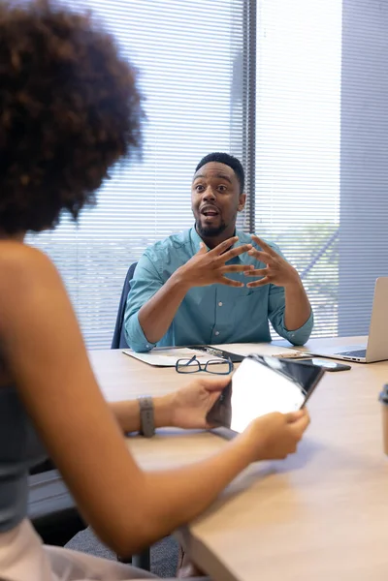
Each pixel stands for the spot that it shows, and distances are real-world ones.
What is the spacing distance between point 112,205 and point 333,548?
284cm

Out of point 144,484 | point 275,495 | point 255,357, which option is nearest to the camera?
point 144,484

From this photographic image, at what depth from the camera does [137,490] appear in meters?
0.66

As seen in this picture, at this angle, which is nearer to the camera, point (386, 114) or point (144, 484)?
point (144, 484)

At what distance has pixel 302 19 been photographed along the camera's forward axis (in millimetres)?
3748

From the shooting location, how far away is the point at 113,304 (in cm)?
339

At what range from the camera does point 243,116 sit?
3.66m

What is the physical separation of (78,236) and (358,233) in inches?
78.5

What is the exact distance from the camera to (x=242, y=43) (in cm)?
362

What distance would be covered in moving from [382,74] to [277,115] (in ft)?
3.12

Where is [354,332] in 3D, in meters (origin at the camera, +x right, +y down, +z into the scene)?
(1.13, 0.30, 4.12)

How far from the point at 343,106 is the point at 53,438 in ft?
12.6

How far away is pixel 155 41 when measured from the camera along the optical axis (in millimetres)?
3391

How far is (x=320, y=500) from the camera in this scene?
78 centimetres

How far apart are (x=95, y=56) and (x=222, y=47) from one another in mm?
3100

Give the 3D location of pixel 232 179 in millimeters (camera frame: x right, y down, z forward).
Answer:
(164, -475, 2494)

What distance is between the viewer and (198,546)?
2.24ft

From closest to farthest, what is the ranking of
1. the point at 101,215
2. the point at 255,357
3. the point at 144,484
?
the point at 144,484 → the point at 255,357 → the point at 101,215

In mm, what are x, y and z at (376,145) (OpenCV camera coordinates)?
(1296, -1028, 4137)

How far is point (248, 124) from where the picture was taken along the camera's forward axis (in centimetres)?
367

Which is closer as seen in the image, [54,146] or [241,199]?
[54,146]

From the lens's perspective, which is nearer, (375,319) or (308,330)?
(375,319)

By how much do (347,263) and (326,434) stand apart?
10.3ft
